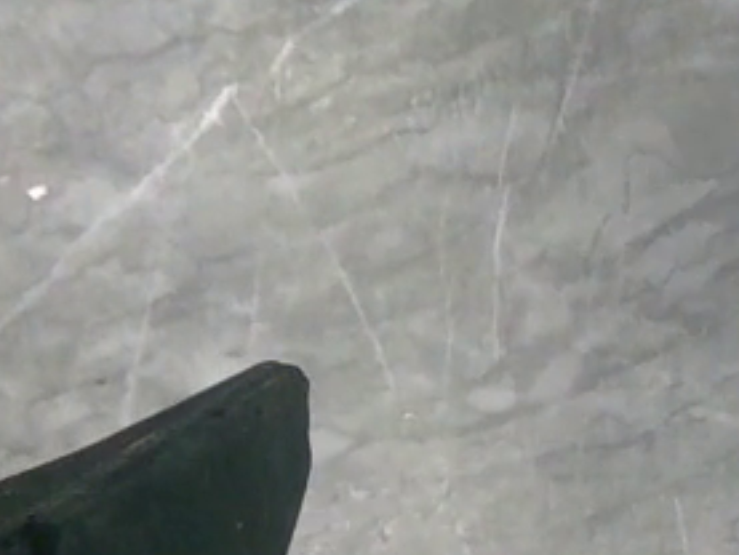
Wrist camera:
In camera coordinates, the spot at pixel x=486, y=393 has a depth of 24.5cm.
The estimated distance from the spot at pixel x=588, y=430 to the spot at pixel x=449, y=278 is 4.3cm.
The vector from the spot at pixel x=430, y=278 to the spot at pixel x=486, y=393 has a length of 2.7cm.
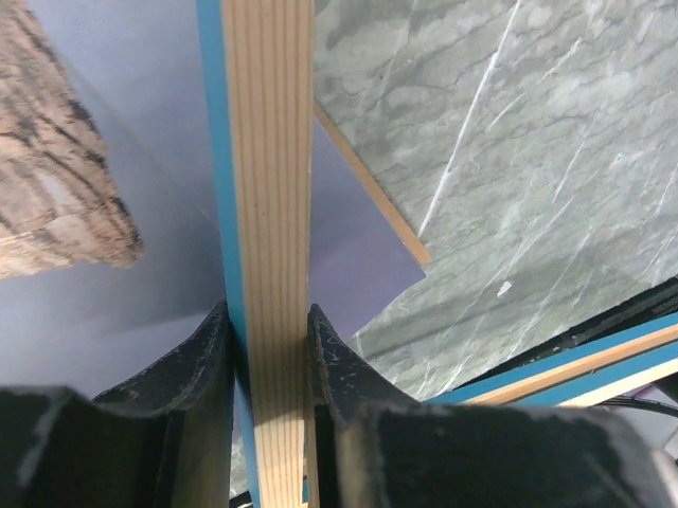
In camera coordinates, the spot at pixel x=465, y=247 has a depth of 21.2cm.
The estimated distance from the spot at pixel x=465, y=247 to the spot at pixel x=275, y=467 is 12.5cm.
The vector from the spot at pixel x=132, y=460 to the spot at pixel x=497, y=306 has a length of 23.5cm.
